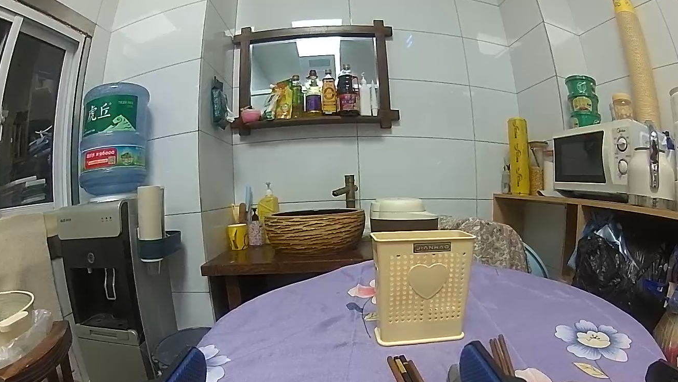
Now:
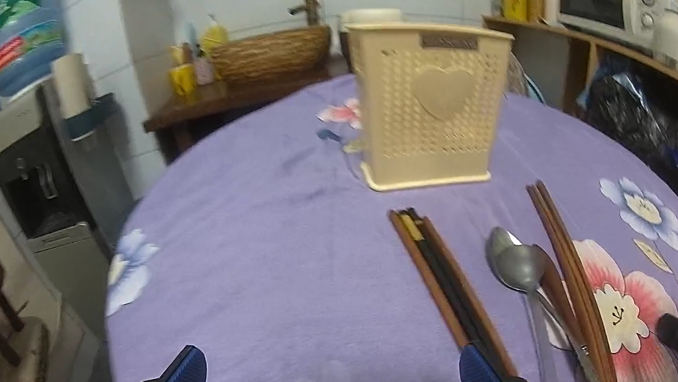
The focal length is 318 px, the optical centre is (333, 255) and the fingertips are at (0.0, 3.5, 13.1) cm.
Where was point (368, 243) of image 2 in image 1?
[371, 374]
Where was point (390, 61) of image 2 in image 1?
[394, 262]
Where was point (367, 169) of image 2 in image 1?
[378, 331]
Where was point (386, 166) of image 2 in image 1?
[390, 330]
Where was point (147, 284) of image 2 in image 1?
[222, 378]
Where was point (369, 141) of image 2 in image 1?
[379, 313]
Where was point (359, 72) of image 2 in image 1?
[376, 265]
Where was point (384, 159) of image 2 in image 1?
[389, 325]
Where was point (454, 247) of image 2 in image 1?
[426, 377]
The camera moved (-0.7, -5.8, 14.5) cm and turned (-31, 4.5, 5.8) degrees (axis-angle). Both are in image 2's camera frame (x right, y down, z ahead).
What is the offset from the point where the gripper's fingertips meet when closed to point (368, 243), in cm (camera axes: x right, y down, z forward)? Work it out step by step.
Match in image 1: (371, 374)
Lens distortion: too large to triangulate
Estimated depth ≈ 24.3 cm
Right of the camera = (x - centre x) · depth / focal length = (368 - 333) · 24.3 / 318 = 2.7 cm
Down from the camera = (y - centre y) · depth / focal length = (243 - 255) · 24.3 / 318 = -0.9 cm
From the fingertips = (right, down, depth) - fingertips = (2.7, -0.9, 24.3) - (0.0, 3.5, 13.1) = (2.7, -4.4, 11.2) cm
Between the fingers? no
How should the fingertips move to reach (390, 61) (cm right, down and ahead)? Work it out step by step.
Match in image 1: (394, 262)
Lens distortion: too large to triangulate
Estimated depth ≈ 21.0 cm
Right of the camera ≈ 4.4 cm
Down from the camera ≈ -15.0 cm
From the fingertips = (right, down, depth) - fingertips = (4.4, -15.0, 21.0) - (0.0, 3.5, 13.1) = (4.4, -18.5, 7.9) cm
Between the fingers? no
